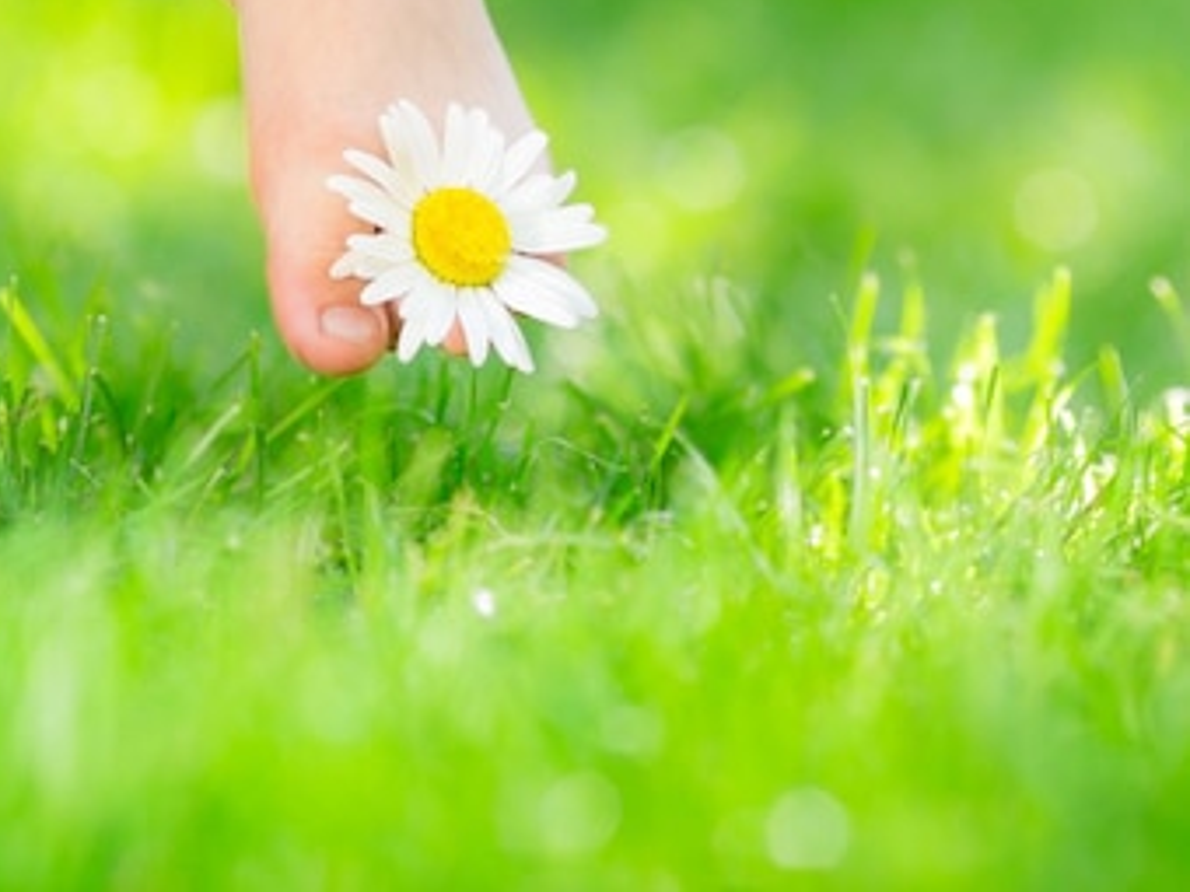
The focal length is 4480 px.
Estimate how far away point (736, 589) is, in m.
0.86
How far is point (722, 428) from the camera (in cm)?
99.7
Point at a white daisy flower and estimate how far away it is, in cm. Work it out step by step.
Pixel: (463, 232)
Opposite edges: (348, 152), (579, 323)
Span in the image = √((579 - 348)² + (323 - 152)²) = 287 px
Actual span ≈ 6.2 cm
Depth = focal length × actual span / span in the image = 4480 × 6.2 / 287 = 96.8 cm
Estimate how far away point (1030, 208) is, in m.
1.36
